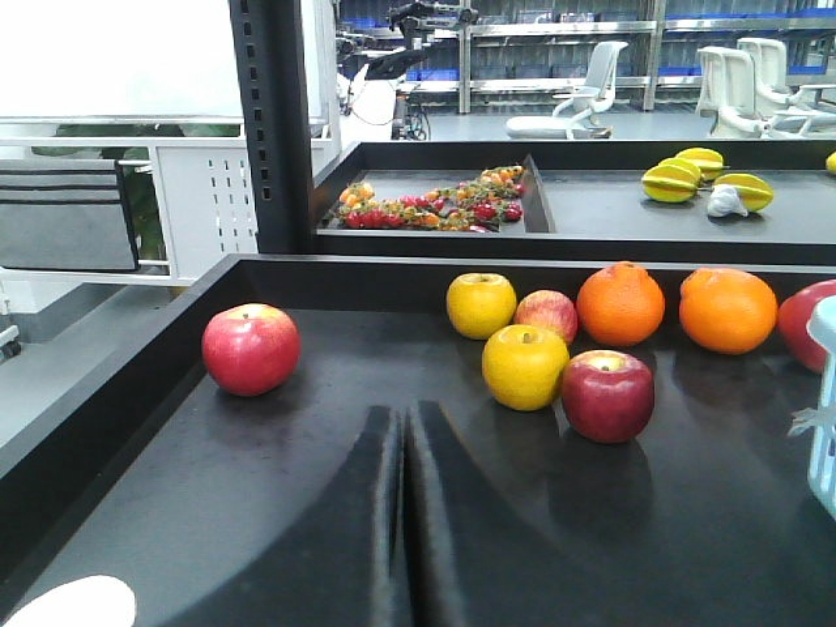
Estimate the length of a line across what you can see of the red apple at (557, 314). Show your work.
Physical size ≈ 6.6 cm
Edges: (522, 301), (578, 323)
Size in pixels = √((578 − 522)² + (323 − 301)²) = 60 px
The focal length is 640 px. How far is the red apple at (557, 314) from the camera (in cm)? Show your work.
Distance from the camera = focal length × physical size ÷ size in pixels = 640 × 6.6 ÷ 60 = 70.4 cm
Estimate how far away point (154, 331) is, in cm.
64.9
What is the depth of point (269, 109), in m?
0.798
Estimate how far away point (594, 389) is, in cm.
55.4
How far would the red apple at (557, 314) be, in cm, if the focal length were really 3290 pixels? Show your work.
Distance from the camera = focal length × physical size ÷ size in pixels = 3290 × 6.6 ÷ 60 = 361.9 cm
